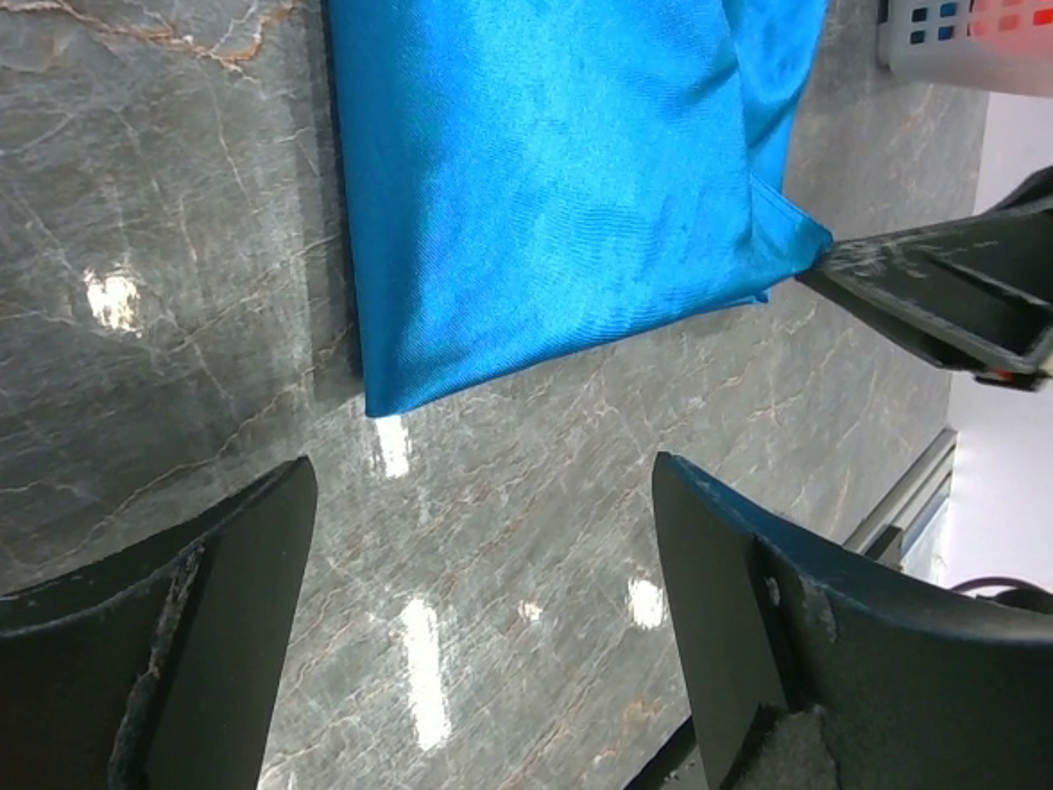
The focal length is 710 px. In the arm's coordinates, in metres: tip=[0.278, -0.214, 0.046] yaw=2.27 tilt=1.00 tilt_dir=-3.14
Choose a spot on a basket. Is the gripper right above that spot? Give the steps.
Basket: pixel (971, 17)
Spot straight below the gripper: (372, 443)
Offset right in the image ≈ 0.320 m
Offset up in the image ≈ 0.160 m
Image right, in the arm's axes = (cos(yaw), sin(yaw)) = (cos(2.27), sin(2.27)) = (-0.644, 0.765)
Image up, in the arm's axes = (-sin(yaw), cos(yaw)) = (-0.765, -0.644)
Move = offset right * image right + offset up * image up = 0.320 * (-0.644, 0.765) + 0.160 * (-0.765, -0.644) = (-0.328, 0.142) m
Goal = tip + move = (0.278, -0.214) + (-0.328, 0.142) = (-0.050, -0.072) m
Distance to move = sqrt((-0.328)^2 + 0.142^2) = 0.357 m
Lined up (within 0.02 m)? 0.357 >= 0.02, so no
